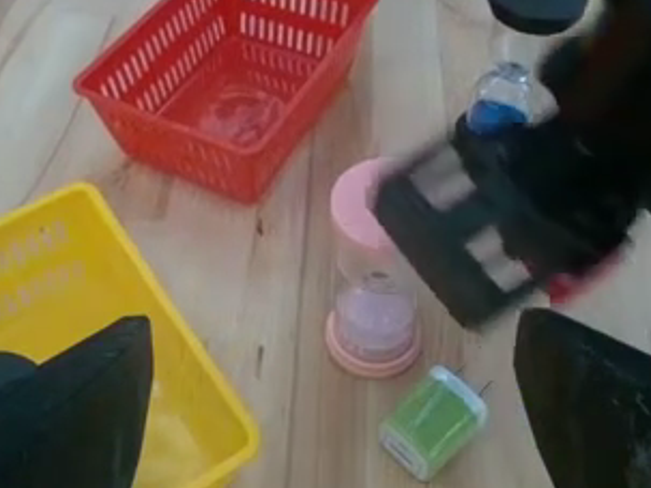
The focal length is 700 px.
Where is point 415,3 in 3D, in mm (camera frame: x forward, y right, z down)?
(495, 63, -171)

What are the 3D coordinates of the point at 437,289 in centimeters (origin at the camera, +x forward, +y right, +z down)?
(20.2, 3.2, 1.3)

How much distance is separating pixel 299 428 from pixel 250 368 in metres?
0.037

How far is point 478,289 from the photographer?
0.645ft

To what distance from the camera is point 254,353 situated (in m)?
0.325

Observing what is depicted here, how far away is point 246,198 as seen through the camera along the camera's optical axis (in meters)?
0.372

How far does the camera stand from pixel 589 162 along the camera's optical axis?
0.212 m

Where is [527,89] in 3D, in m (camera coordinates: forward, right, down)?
(0.377, 0.107, -0.083)

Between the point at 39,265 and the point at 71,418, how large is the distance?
0.269m

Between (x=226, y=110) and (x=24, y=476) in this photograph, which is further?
(x=226, y=110)

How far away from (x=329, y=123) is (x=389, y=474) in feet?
0.692

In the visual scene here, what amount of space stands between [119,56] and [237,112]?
0.264ft

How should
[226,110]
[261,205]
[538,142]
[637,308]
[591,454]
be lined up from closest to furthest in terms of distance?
[591,454] < [538,142] < [637,308] < [261,205] < [226,110]

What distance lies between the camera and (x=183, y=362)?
0.276 meters

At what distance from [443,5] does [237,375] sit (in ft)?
1.028

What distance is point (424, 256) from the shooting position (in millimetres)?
201

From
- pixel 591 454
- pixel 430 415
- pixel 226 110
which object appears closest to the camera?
pixel 591 454

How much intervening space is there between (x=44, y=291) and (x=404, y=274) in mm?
178

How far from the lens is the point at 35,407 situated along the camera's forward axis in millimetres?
71

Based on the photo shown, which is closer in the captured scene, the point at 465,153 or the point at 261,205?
the point at 465,153

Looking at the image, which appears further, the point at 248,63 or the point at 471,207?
the point at 248,63

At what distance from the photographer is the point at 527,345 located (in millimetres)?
106

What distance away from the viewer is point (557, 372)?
9.6 centimetres
